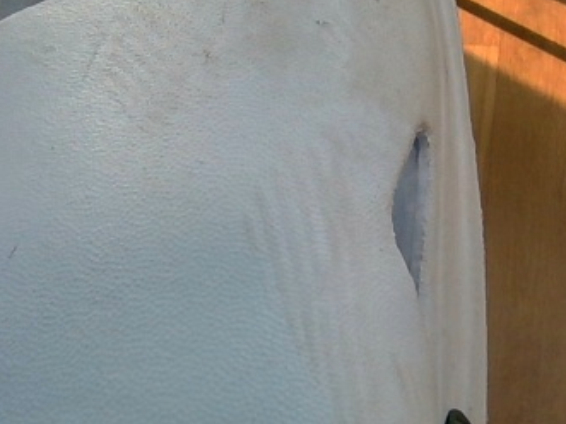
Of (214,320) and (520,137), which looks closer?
(214,320)

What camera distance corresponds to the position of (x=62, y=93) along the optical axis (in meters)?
0.09

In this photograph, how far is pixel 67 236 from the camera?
0.258 ft

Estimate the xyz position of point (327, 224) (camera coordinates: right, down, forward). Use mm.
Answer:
(5, 1, 75)

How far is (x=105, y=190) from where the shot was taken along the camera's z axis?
0.08 meters

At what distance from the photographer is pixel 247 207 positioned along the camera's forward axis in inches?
2.98

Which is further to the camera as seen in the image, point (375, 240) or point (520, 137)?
point (520, 137)

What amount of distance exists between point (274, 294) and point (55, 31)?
4.9cm

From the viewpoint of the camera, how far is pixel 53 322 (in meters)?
0.07

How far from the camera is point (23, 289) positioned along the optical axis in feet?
0.26

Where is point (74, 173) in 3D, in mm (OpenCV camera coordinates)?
(-24, -4, 83)

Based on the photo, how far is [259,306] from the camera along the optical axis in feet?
0.23

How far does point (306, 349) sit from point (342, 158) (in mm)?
25

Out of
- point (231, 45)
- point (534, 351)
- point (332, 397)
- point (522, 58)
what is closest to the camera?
point (332, 397)

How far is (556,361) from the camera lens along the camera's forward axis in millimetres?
485

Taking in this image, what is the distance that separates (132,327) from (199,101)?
2.9 centimetres

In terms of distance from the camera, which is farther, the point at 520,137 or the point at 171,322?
the point at 520,137

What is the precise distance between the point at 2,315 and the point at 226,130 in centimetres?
3.2

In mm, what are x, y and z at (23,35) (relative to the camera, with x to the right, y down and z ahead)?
(-34, -23, 97)

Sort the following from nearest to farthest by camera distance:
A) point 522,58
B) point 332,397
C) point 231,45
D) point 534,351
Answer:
point 332,397 < point 231,45 < point 534,351 < point 522,58

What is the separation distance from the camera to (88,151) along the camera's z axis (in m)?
0.08

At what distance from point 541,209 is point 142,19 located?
0.53m

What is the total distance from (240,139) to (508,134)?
57.7cm
